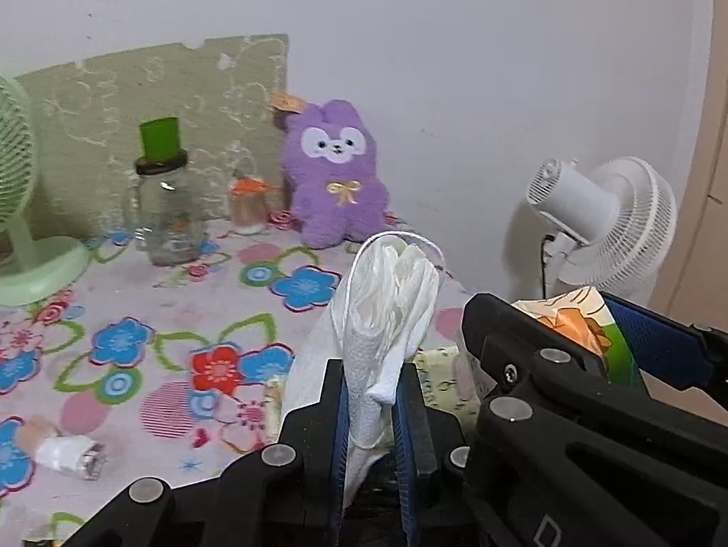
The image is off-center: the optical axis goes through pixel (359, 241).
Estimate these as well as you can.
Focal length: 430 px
1. From the gripper camera's point of view, where exactly is the pack? Please answer with x, y, z in metres using the axes x right, y down, z forward.
(0.072, 0.020, 0.123)
2. Identify the green lid and give its position relative to the camera as x, y, z in metres, using the axes x right, y down, z forward.
(-0.247, -0.146, 0.460)
3. Write the position of the purple plush rabbit relative to the camera as x, y, z, in metres, using the axes x right, y down, z forward.
(-0.041, -0.117, 0.558)
